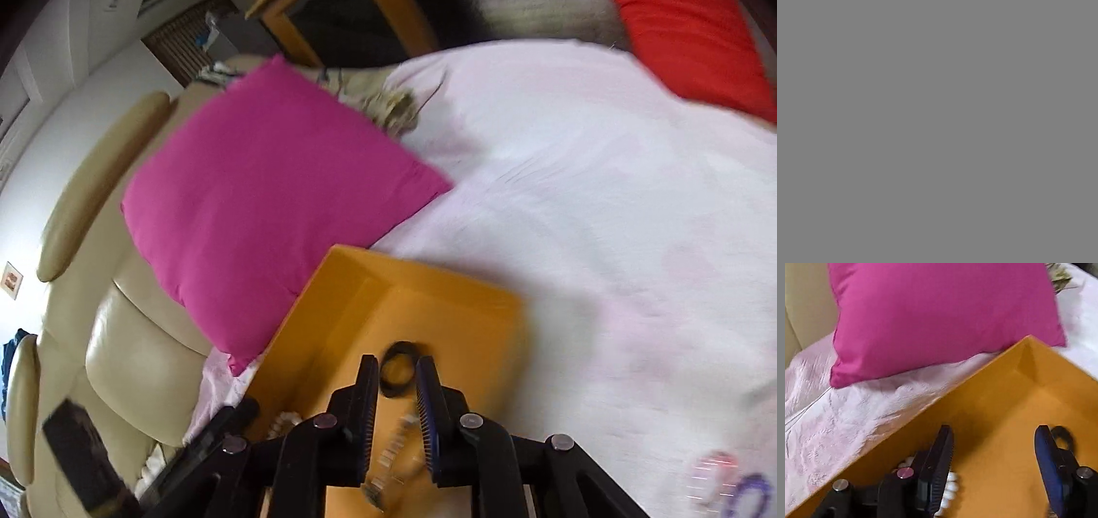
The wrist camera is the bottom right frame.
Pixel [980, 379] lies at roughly 22.2 centimeters from the camera.
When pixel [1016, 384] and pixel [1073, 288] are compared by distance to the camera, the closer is pixel [1016, 384].
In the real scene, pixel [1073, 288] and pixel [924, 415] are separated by 46.1 centimeters, point to point.
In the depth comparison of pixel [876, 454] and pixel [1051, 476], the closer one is pixel [1051, 476].
